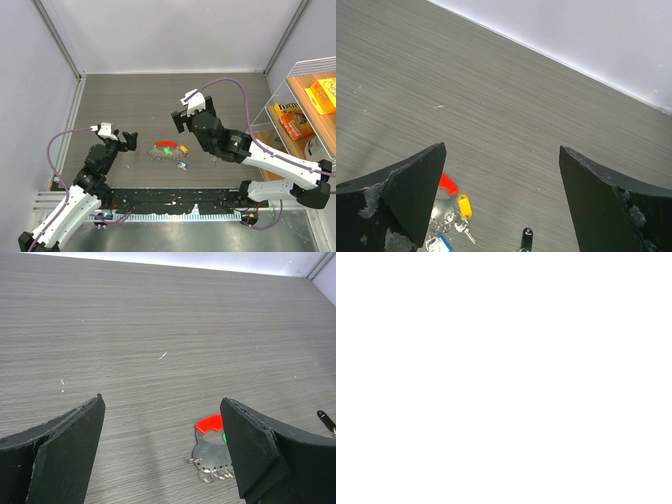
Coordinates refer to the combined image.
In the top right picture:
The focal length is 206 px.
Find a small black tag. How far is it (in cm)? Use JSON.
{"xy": [526, 239], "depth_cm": 41.5}
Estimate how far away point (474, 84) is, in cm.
55.6
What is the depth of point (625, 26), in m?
0.533
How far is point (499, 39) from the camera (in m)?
0.655
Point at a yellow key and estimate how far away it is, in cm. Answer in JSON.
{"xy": [463, 205], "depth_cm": 41.4}
